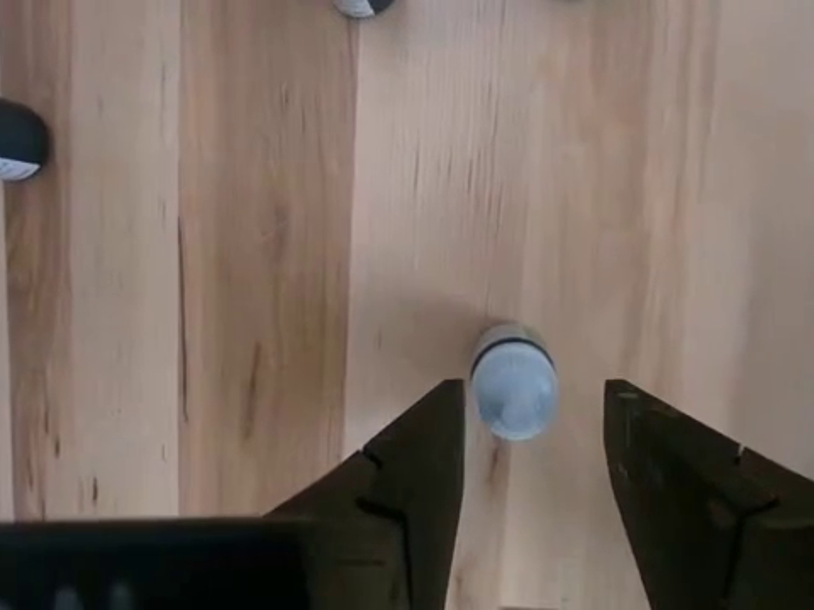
**Q: lateral offset of the small bottle near x=514, y=380 from the end effector's fingertips. Measure in millimeters. Digits only. Use signs: + is right.**
-5

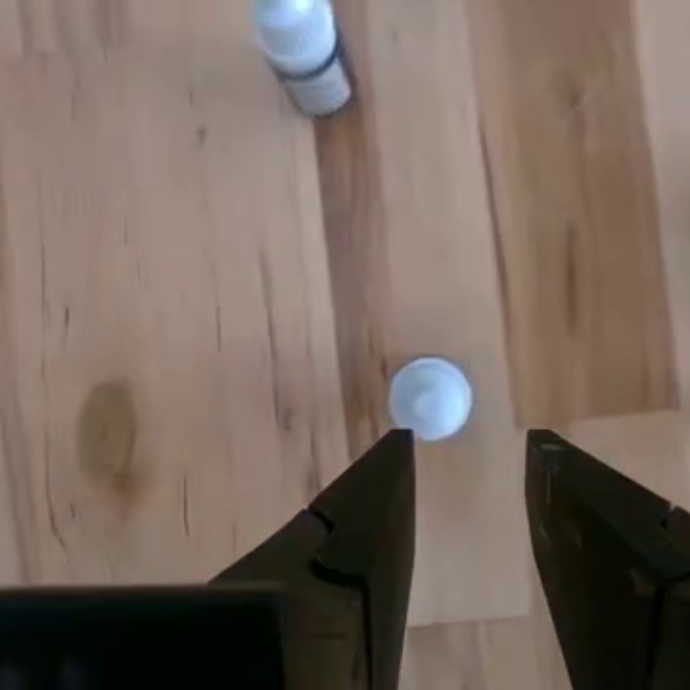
**Q: lateral offset of the small white-capped bottle from the end effector's fingertips. Measure in millimeters. Digits only. Count right as positive.**
-8

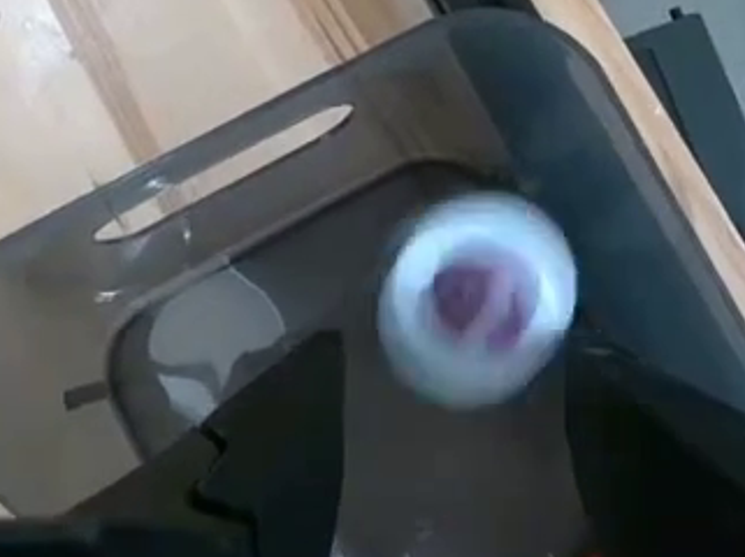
**Q: lateral offset of the grey tray near x=8, y=344 from the end effector's fingertips. Measure in millimeters. Digits only. Count right as positive.**
-93

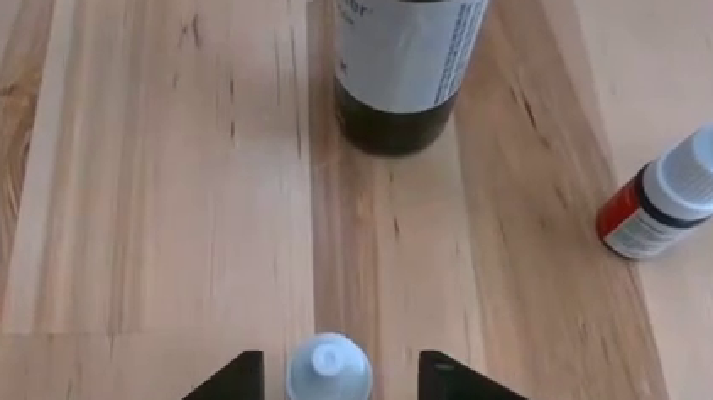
**Q: lateral offset of the small dropper bottle near x=683, y=186 from the end effector's fingertips. Measure in millimeters. Digits only. Use signs: + is right.**
74

